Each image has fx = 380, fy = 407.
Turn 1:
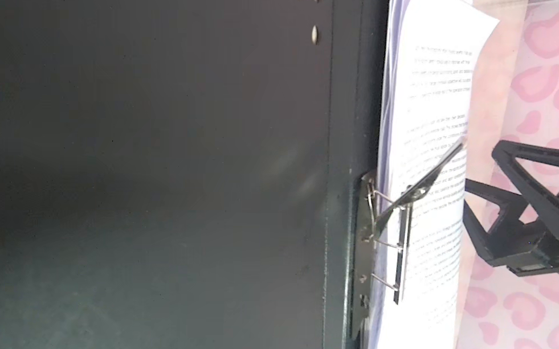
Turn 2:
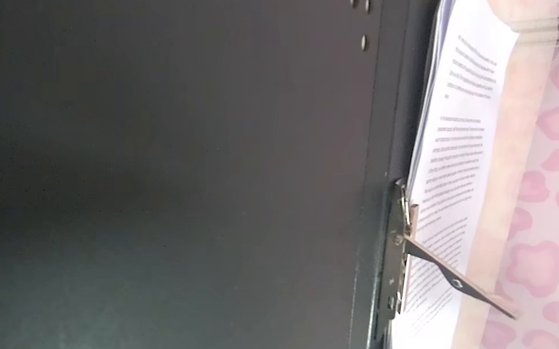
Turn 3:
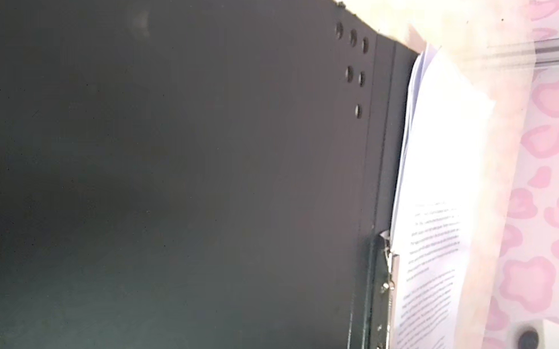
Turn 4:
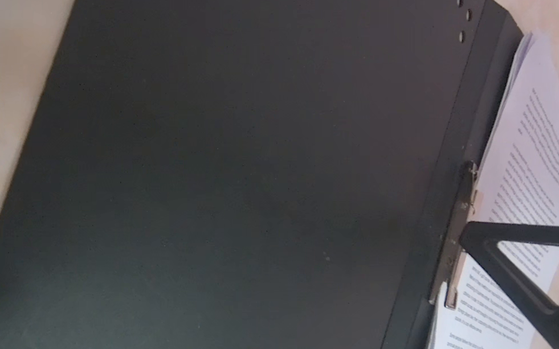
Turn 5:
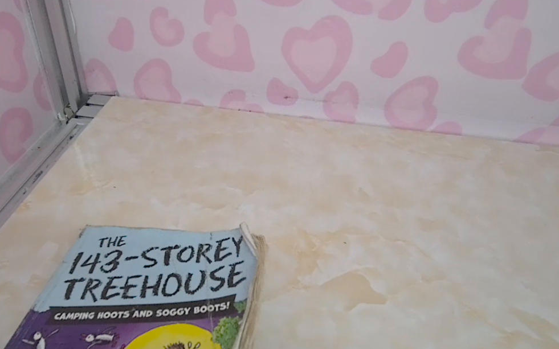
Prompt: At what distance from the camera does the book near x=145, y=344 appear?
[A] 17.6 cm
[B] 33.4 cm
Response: [A]

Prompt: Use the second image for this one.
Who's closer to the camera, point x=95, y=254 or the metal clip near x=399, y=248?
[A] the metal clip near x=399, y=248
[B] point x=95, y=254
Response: [B]

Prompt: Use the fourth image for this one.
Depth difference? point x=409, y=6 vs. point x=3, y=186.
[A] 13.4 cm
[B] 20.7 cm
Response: [A]

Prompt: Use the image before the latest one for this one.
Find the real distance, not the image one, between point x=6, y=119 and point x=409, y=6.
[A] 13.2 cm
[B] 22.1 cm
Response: [B]

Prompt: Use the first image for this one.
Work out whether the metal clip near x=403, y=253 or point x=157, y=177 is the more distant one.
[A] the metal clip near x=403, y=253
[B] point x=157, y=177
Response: [A]

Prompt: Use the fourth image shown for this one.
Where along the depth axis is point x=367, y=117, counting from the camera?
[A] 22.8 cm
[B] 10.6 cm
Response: [A]

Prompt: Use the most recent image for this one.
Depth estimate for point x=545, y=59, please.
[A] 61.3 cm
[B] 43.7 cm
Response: [B]

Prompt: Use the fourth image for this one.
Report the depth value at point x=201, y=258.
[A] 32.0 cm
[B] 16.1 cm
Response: [B]

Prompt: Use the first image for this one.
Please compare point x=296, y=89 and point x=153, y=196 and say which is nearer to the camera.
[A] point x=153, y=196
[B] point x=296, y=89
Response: [A]

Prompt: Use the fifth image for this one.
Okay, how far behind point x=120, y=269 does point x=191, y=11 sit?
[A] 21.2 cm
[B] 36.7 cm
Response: [A]

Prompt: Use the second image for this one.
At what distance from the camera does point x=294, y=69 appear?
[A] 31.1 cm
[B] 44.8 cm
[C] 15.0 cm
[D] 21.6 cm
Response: [C]

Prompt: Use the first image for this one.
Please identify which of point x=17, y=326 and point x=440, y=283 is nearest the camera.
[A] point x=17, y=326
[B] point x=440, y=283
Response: [A]

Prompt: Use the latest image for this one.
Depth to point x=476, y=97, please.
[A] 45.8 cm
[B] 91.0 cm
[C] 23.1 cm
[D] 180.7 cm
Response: [A]

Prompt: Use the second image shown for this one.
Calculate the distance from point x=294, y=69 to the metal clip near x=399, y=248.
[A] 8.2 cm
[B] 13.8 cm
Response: [B]

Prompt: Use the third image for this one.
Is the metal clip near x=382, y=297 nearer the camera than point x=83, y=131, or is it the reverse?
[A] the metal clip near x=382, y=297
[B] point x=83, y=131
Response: [B]

